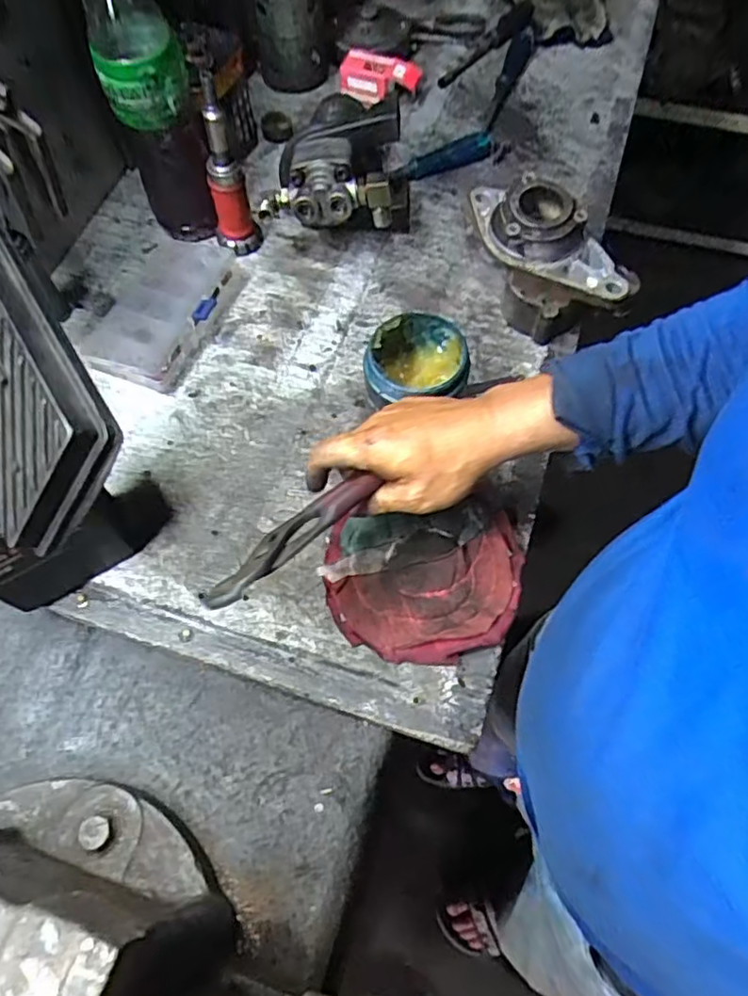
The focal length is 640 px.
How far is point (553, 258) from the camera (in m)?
0.60
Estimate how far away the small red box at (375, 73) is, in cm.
83.2
